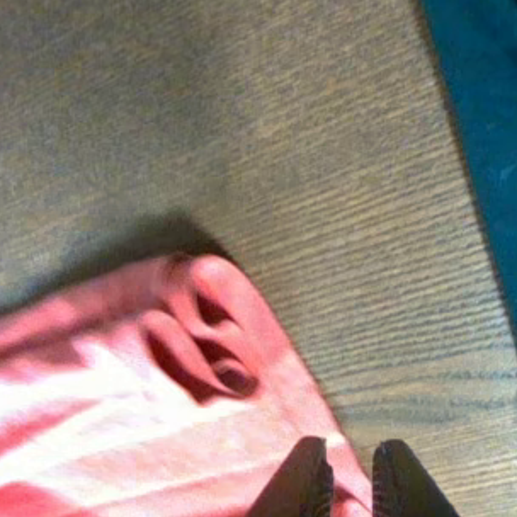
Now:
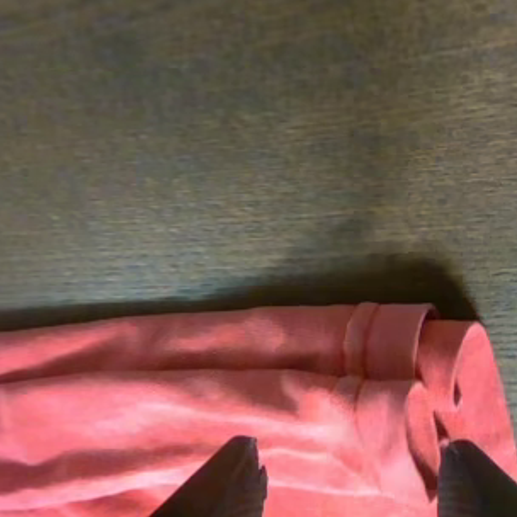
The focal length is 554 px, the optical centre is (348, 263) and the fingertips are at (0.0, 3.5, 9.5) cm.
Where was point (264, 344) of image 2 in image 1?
[59, 319]
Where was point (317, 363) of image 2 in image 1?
[97, 321]
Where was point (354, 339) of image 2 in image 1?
[119, 294]
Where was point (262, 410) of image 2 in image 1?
[70, 373]
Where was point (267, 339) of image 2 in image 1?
[61, 315]
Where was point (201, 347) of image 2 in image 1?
[15, 337]
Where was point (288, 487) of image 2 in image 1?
[135, 440]
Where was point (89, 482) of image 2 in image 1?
out of view
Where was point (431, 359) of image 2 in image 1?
[166, 289]
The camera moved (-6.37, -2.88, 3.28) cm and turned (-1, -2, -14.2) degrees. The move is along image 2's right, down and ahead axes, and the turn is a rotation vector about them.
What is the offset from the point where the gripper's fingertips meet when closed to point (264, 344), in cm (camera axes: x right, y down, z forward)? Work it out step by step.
Match in image 1: (59, 319)
Lens distortion: small
With the camera's turn undone = (59, 319) rotated by (1, 2, 14.2) degrees = (80, 240)
Shift in x = 80 − 264 = -184 px
Pixels from centre = 80 − 348 = -268 px
Depth = (focal length × move right − pixels from centre × move ahead) / shift = (554 × (-6.37) − (-268) × 3.28) / (-184) = (-3528.98 − (-879.04)) / (-184) = -2649.94 / (-184) = 14.4 cm
Right of the camera = (x − centre x) × depth / focal length = (264 − 348) × 14.4 / 554 = -2.2 cm
Down from the camera = (y − centre y) × depth / focal length = (344 − 263) × 14.4 / 554 = 2.1 cm
Offset = (right, down, depth) − fingertips = (-2.2, 2.1, 14.4) − (0.0, 3.5, 9.5) = (-2.2, -1.4, 4.9) cm
Between the fingers? no
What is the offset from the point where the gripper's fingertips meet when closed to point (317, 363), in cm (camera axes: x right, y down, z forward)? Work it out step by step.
Match in image 1: (97, 321)
Lens distortion: small
With the camera's turn undone = (97, 321) rotated by (1, 2, 14.2) degrees = (115, 251)
Shift in x = 115 − 317 = -202 px
Pixels from centre = 115 − 348 = -233 px
Depth = (focal length × move right − pixels from centre × move ahead) / shift = (554 × (-6.37) − (-233) × 3.28) / (-202) = (-3528.98 − (-764.24)) / (-202) = -2764.74 / (-202) = 13.7 cm
Right of the camera = (x − centre x) × depth / focal length = (317 − 348) × 13.7 / 554 = -0.8 cm
Down from the camera = (y − centre y) × depth / focal length = (363 − 263) × 13.7 / 554 = 2.5 cm
Offset = (right, down, depth) − fingertips = (-0.8, 2.5, 13.7) − (0.0, 3.5, 9.5) = (-0.8, -1.0, 4.2) cm
Between the fingers? no
